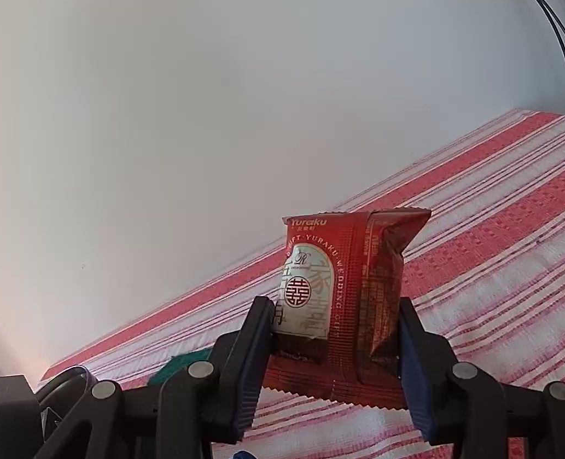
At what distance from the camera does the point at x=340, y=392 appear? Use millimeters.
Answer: 106
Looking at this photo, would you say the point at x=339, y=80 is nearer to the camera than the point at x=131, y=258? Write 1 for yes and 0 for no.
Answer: 1
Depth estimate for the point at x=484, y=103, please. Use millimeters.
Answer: 443
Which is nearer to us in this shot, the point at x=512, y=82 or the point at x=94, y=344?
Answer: point at x=512, y=82
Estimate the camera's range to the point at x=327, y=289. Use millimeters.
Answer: 113
